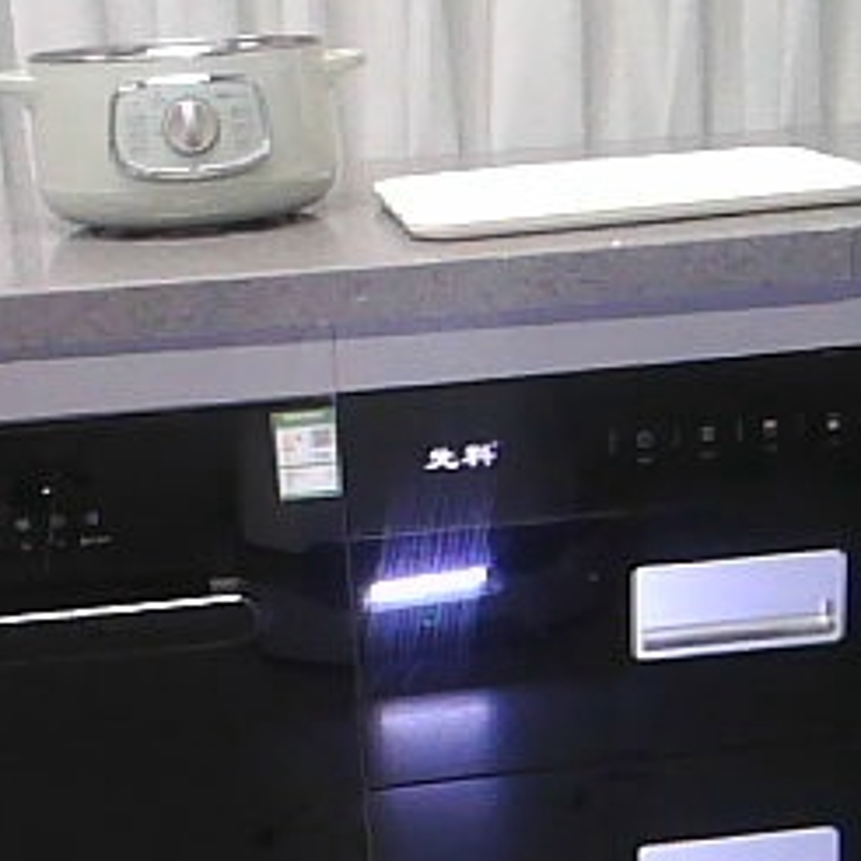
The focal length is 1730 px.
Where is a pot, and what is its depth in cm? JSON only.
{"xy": [155, 131], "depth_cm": 128.8}
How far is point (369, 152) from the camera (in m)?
1.78
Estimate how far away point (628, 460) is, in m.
1.25
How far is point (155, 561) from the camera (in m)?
1.24
